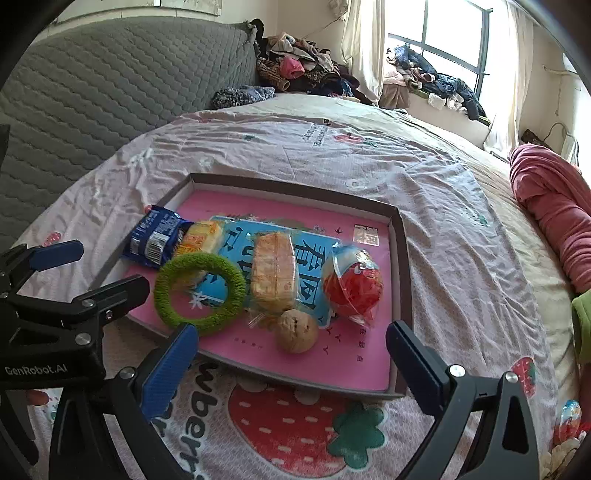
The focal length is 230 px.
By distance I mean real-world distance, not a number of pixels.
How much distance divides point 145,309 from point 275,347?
135 millimetres

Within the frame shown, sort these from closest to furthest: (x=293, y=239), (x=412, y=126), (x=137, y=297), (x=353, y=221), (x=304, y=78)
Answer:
(x=137, y=297)
(x=293, y=239)
(x=353, y=221)
(x=412, y=126)
(x=304, y=78)

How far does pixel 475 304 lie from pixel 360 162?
0.32 metres

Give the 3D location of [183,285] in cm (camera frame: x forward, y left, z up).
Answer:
(19.2, 10.2, -2.5)

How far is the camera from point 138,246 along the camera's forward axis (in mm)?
206

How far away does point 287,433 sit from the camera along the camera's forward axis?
0.422 feet

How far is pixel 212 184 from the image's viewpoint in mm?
309

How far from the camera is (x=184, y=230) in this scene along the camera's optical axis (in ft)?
0.77

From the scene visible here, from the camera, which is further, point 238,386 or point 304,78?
point 304,78

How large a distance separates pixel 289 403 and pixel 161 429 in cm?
10.8

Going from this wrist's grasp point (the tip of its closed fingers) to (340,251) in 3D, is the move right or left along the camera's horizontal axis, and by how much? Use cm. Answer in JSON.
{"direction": "right", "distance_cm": 3.7}

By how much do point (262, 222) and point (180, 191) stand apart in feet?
0.45

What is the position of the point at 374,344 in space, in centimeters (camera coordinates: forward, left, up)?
(17.6, -6.9, -7.4)

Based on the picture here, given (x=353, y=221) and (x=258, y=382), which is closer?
(x=258, y=382)

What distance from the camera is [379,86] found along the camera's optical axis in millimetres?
1603

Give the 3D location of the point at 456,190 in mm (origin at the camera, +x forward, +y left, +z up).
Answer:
(372, -344, 143)

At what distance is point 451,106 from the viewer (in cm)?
155.8

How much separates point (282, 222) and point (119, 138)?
69.4 centimetres

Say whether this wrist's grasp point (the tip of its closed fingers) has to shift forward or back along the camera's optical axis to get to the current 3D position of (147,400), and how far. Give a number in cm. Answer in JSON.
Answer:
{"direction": "back", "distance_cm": 7.4}

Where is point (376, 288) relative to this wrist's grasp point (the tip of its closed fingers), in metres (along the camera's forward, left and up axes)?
(0.033, -0.061, 0.014)

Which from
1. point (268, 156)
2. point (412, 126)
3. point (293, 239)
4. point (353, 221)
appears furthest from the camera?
point (412, 126)

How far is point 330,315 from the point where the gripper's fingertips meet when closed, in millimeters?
75

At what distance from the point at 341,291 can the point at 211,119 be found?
0.71m

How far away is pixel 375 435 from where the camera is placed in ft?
0.41

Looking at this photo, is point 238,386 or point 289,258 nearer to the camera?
point 238,386

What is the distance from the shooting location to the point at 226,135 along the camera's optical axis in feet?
1.56

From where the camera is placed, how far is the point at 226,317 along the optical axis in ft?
0.56
